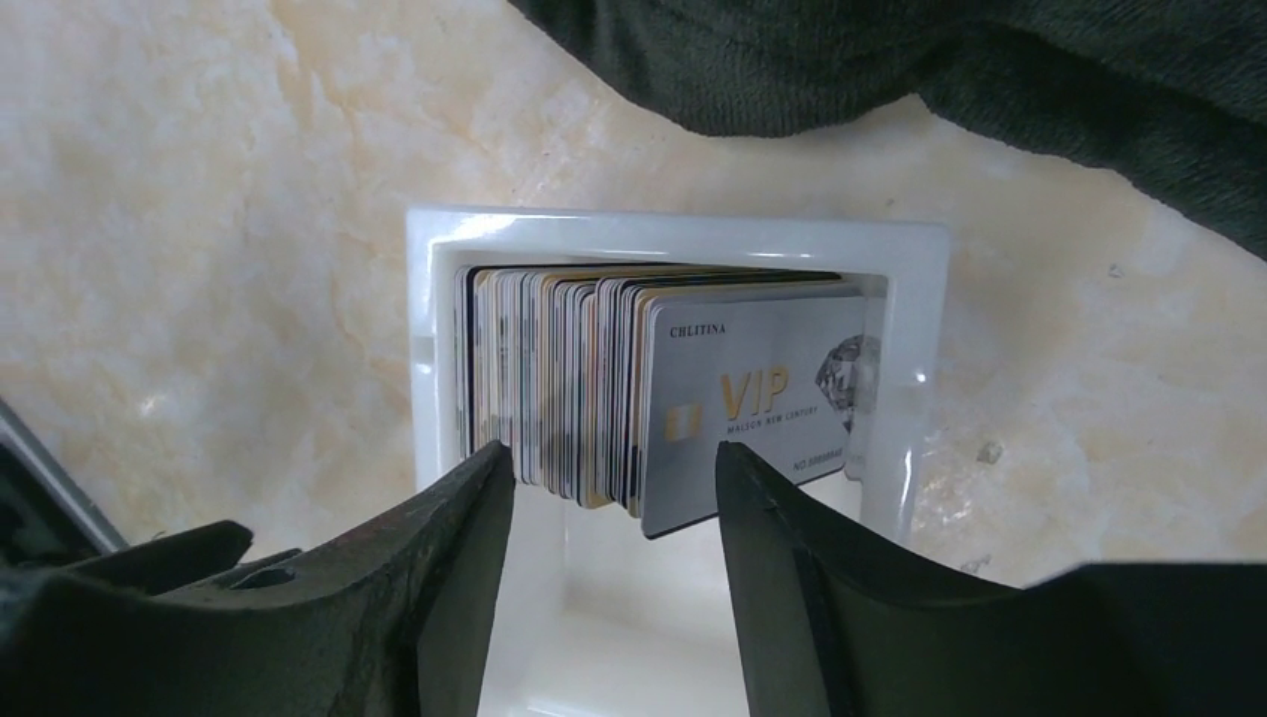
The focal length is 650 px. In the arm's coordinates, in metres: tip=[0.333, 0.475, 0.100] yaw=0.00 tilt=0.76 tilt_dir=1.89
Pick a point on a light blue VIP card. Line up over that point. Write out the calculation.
Light blue VIP card: pixel (741, 354)
Where the gripper would land: (617, 451)
Offset right in the picture: about 0.026 m
Offset up in the picture: about 0.022 m
Picture right, in the arm's axes = (cos(yaw), sin(yaw)) = (cos(0.00), sin(0.00)) = (1.000, 0.000)
Picture up, in the arm's axes = (-sin(yaw), cos(yaw)) = (0.000, 1.000)
Move = offset right * picture right + offset up * picture up = 0.026 * (1.000, 0.000) + 0.022 * (0.000, 1.000) = (0.026, 0.022) m
Goal = tip + move = (0.333, 0.475) + (0.026, 0.022) = (0.359, 0.497) m
Length of the move = sqrt(0.026^2 + 0.022^2) = 0.034 m
Already lined up (within 0.02 m)? 0.034 >= 0.02, so no
